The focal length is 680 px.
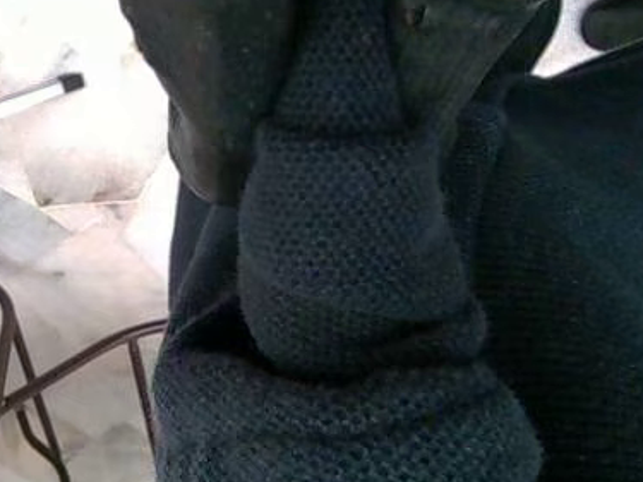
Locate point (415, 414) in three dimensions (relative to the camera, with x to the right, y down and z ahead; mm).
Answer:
(8, 15, 62)

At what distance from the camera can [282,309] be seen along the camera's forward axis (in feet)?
0.21

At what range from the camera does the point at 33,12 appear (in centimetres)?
91.6

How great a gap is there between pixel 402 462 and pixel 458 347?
0.01 m

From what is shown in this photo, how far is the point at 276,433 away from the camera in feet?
0.20

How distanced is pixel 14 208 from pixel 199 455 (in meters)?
1.16

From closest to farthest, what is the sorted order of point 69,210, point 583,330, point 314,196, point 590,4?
point 314,196 → point 583,330 → point 590,4 → point 69,210

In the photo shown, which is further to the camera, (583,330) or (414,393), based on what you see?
(583,330)

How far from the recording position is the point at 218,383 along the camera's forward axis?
6.7 cm

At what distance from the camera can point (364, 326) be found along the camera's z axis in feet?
0.21

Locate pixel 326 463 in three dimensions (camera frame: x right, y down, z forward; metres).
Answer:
(0.000, 0.020, 0.061)

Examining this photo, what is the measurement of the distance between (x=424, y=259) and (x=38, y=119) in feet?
3.45

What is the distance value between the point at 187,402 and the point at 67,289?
46.67 inches

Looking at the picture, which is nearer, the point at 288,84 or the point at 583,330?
the point at 288,84

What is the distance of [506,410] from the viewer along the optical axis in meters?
0.07

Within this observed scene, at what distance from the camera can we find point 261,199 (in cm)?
6.2

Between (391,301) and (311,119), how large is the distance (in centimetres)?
1.8

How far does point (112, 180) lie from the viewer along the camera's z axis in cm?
102.7

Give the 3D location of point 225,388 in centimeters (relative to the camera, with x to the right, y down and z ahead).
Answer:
(-1.0, 1.4, 6.7)

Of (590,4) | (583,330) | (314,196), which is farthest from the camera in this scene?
(590,4)

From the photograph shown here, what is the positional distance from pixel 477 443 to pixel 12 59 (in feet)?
3.45

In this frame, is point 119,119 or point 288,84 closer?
point 288,84

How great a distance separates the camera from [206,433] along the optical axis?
2.62 inches
